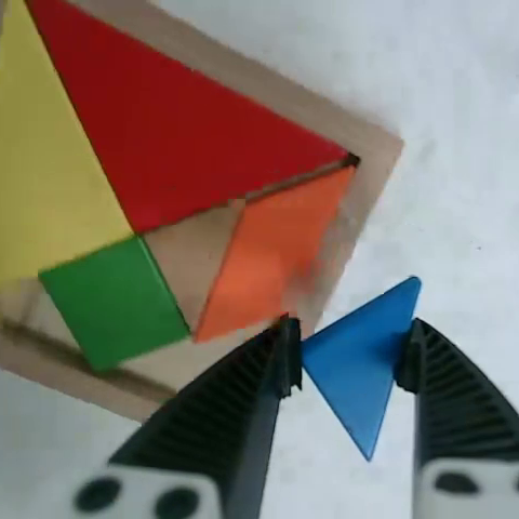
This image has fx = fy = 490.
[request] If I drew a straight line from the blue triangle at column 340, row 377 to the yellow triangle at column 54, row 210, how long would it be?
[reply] Roughly 10.3 cm in a straight line.
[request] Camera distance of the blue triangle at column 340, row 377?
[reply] Depth: 12.5 cm.
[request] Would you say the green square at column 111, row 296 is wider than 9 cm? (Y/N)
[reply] N.
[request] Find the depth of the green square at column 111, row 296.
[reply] Roughly 16.6 cm from the viewpoint.
